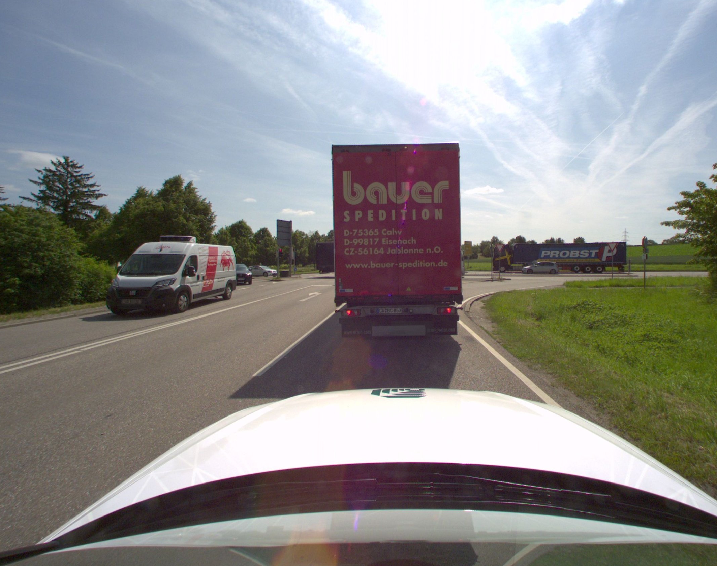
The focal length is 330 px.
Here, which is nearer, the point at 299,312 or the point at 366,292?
the point at 366,292

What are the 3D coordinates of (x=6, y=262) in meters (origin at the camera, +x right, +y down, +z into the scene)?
(-14.16, -0.89, 14.95)

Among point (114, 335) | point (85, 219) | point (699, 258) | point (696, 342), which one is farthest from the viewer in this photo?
point (85, 219)

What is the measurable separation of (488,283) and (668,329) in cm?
1755

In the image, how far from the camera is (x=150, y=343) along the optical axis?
705 cm

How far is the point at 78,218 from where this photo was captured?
175 ft

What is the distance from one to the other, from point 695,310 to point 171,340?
14.0m

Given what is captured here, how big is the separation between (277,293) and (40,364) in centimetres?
1256

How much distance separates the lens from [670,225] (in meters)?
11.0

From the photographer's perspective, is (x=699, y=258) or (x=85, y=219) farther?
(x=85, y=219)

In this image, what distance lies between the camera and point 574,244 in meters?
40.1

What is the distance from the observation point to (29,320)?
33.8 feet

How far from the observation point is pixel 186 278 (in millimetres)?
11921

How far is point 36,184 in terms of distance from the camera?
169 ft

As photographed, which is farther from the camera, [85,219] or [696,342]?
[85,219]

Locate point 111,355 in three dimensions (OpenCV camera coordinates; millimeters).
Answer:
(-4243, 1230, 6303)

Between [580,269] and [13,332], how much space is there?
4878cm

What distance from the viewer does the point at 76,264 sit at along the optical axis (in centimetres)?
1635

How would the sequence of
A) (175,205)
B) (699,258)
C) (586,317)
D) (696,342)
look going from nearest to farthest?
(696,342)
(586,317)
(699,258)
(175,205)

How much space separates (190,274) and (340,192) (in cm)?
807

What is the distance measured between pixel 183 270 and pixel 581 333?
1229cm

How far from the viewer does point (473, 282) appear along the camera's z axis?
24.9 m

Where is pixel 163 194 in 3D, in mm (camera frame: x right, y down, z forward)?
(-17520, -8058, 31530)
